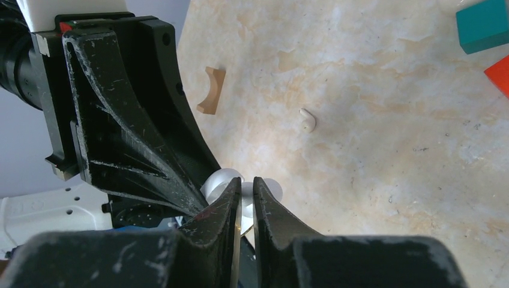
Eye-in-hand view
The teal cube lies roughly 191 mm from the fingertips.
